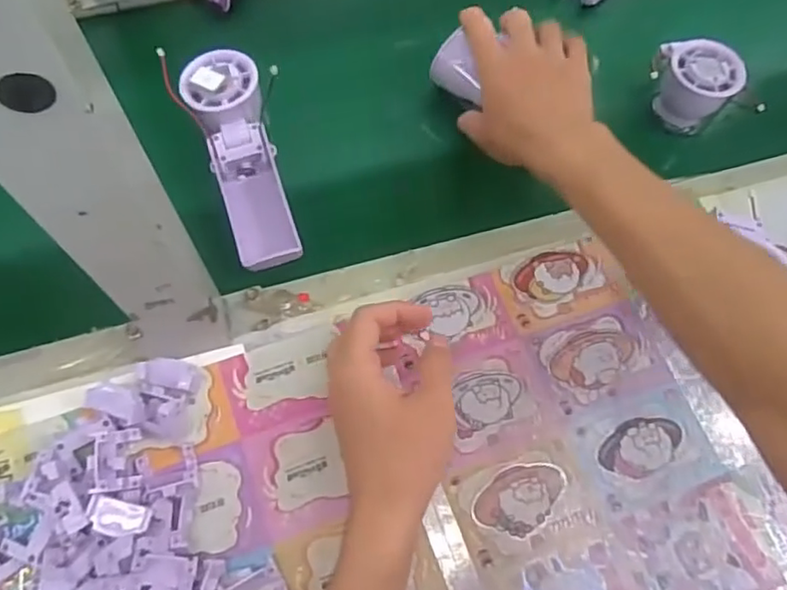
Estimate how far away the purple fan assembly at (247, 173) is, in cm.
45.9
